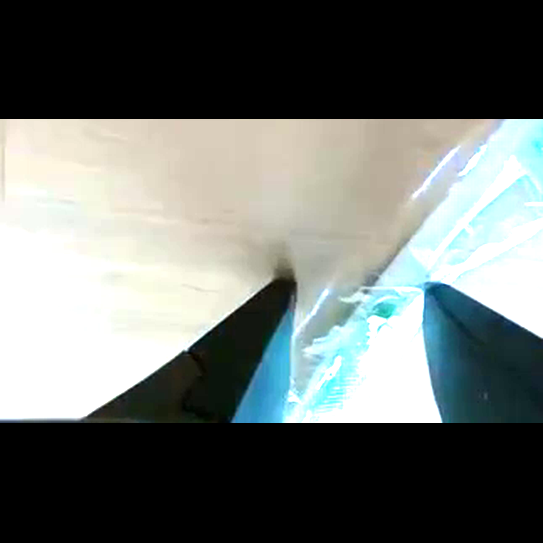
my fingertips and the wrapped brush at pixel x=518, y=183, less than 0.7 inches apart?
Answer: no
